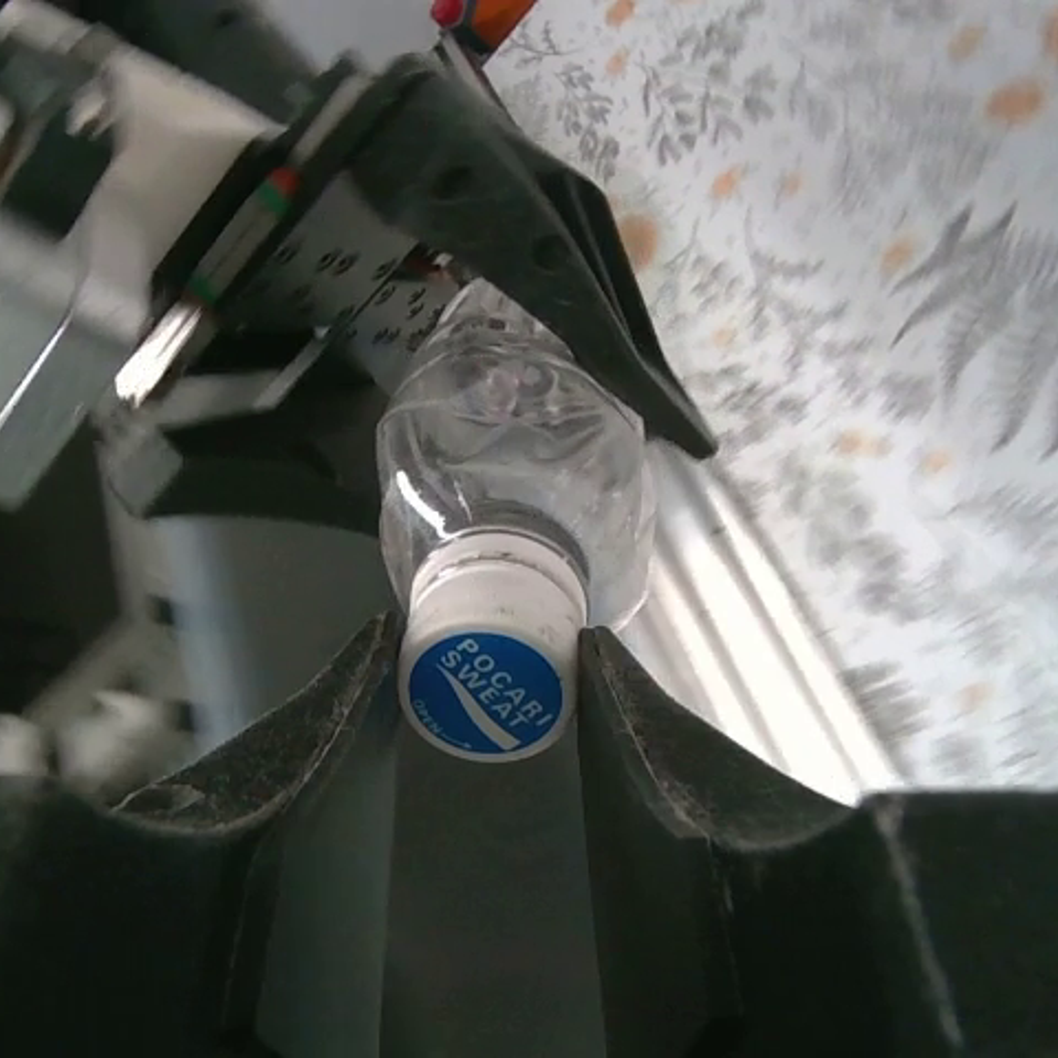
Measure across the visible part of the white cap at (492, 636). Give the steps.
Actual span ≈ 3.9 cm
Edge pixels: (477, 758), (506, 533)
Span in pixels = √((506 − 477)² + (758 − 533)²) = 227 px
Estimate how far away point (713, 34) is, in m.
0.523
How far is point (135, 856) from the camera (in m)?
0.033
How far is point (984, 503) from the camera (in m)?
0.386
